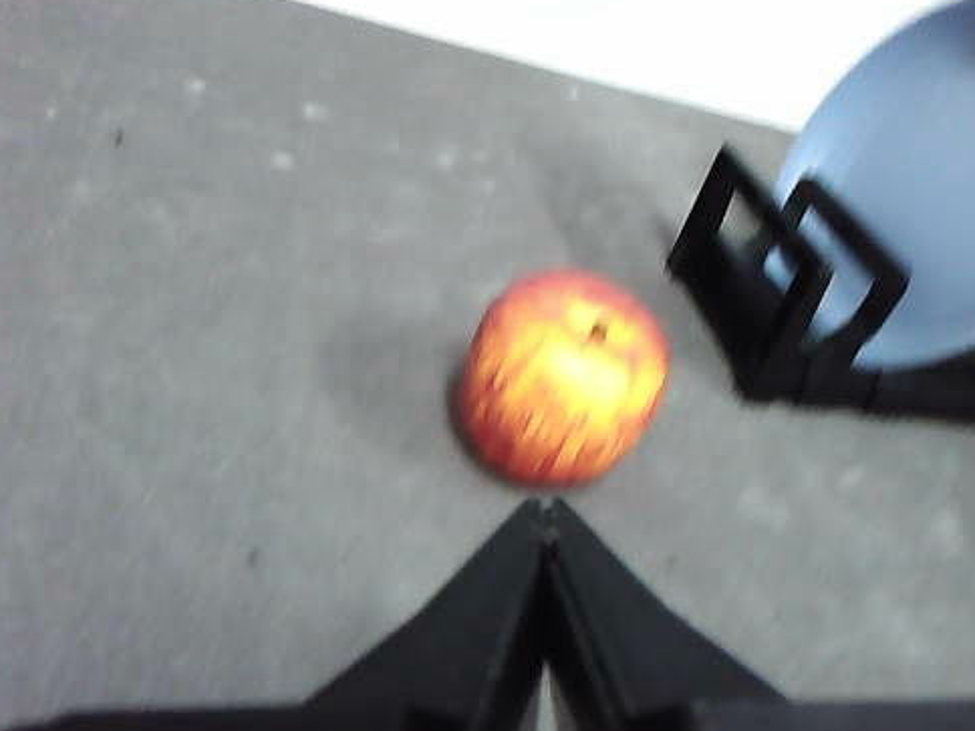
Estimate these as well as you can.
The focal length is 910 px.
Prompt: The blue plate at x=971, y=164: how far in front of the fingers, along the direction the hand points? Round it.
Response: Approx. 35cm.

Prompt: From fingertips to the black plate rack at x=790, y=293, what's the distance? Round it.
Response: Something like 31cm.

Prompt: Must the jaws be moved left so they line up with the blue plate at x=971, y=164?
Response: Nope

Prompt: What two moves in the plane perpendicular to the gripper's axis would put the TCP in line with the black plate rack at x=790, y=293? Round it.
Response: Go 11cm right and 5cm down.

